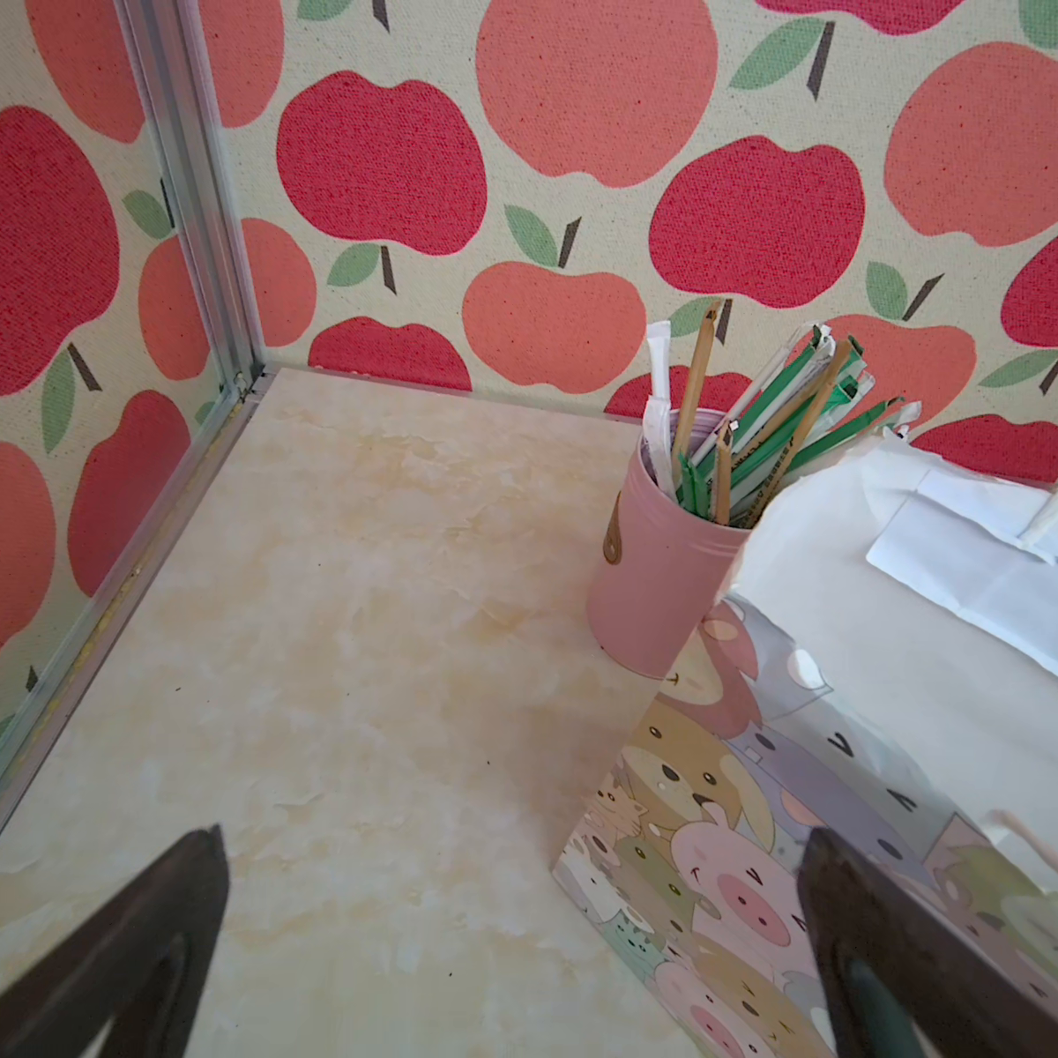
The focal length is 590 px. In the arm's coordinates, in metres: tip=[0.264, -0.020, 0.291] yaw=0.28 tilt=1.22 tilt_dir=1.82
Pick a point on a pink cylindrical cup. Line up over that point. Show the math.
Pink cylindrical cup: at (673, 553)
Going straight down, the gripper lands at: (455, 1034)
Gap right in the image ≈ 0.116 m
Gap up in the image ≈ 0.200 m
Image right, in the arm's axes = (cos(yaw), sin(yaw)) = (cos(0.28), sin(0.28)) = (0.961, 0.276)
Image up, in the arm's axes = (-sin(yaw), cos(yaw)) = (-0.276, 0.961)
Move = gap right × image right + gap up × image up = 0.116 × (0.961, 0.276) + 0.200 × (-0.276, 0.961) = (0.056, 0.224) m
New position = tip + move = (0.264, -0.020) + (0.056, 0.224) = (0.320, 0.204) m
Length of the move = √(0.056² + 0.224²) = 0.231 m
Lined up already (within 0.02 m)? 0.231 ≥ 0.02, so no
